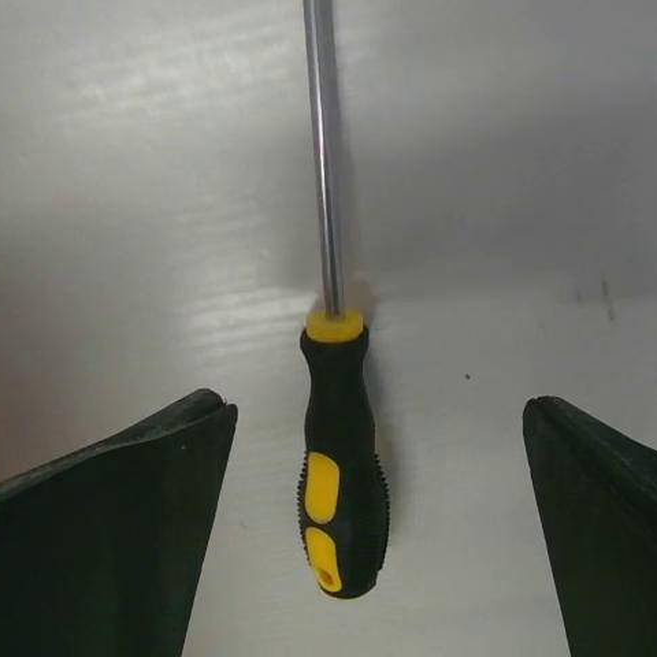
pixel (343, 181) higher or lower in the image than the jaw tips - higher
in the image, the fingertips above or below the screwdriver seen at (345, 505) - above
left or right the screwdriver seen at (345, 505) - left
